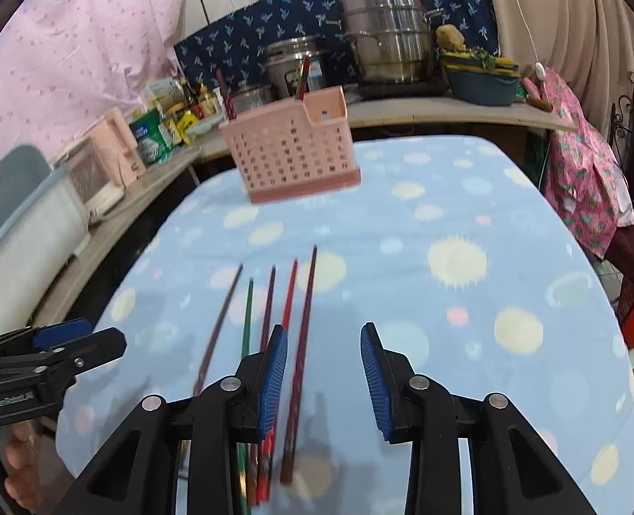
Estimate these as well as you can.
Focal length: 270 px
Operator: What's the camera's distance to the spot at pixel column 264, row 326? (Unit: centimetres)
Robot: 24.6
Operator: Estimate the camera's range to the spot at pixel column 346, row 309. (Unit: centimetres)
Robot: 23.8
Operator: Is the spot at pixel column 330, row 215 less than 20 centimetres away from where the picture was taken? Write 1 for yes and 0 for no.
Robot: 0
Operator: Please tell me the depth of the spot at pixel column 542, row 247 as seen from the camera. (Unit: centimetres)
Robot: 21.6
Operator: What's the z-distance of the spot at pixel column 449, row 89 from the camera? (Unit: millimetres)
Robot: 635
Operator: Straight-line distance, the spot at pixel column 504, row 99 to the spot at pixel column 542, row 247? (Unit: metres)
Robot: 0.588
